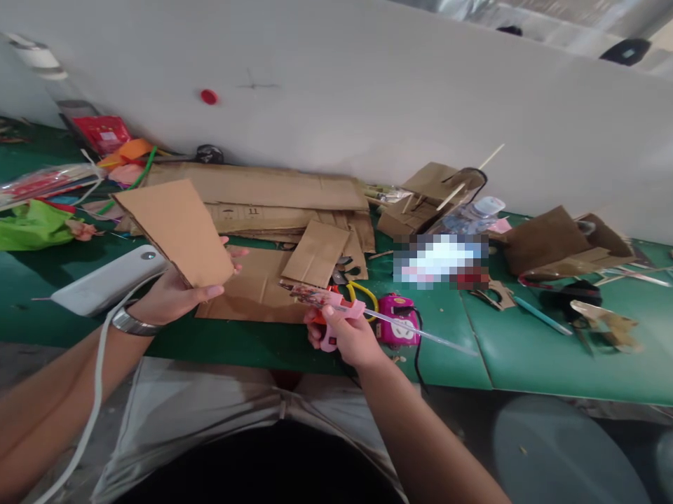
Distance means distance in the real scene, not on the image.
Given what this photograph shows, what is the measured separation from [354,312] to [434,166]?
1.156 ft

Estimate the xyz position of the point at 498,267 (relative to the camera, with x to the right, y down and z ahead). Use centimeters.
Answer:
(40.1, 5.0, 59.4)

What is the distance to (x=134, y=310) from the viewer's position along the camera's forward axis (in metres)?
0.245

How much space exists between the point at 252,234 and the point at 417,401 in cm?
43.0

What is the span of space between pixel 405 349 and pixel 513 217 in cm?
71.3

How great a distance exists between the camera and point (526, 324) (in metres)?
0.488

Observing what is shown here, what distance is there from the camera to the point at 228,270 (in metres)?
0.309

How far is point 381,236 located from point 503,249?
0.332 meters

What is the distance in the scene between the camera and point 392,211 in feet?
1.569

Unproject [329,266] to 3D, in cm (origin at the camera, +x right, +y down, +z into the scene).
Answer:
(-1.5, 3.6, 42.6)

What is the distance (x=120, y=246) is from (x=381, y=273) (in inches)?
19.71

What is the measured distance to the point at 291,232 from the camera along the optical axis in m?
0.464

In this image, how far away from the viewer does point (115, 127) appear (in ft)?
1.484

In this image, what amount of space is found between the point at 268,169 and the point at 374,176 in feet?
0.994

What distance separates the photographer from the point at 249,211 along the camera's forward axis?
456 mm

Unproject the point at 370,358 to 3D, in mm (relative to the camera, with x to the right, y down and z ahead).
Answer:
(43, 181, 289)

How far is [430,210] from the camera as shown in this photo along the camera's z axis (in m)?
0.476

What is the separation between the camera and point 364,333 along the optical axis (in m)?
0.302
